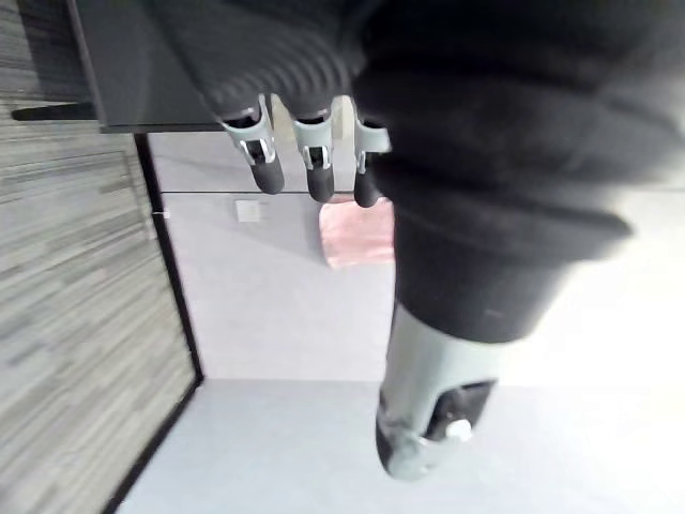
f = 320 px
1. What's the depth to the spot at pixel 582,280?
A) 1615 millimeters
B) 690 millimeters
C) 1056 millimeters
C)
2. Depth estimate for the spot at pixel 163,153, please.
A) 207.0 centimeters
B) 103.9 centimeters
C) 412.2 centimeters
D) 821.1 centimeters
B)
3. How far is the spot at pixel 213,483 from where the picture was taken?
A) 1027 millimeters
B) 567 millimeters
A)
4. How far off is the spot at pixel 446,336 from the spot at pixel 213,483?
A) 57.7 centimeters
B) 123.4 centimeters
B)
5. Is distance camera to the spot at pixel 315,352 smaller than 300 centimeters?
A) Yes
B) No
A)
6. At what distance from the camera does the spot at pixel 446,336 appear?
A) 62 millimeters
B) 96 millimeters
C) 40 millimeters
B)
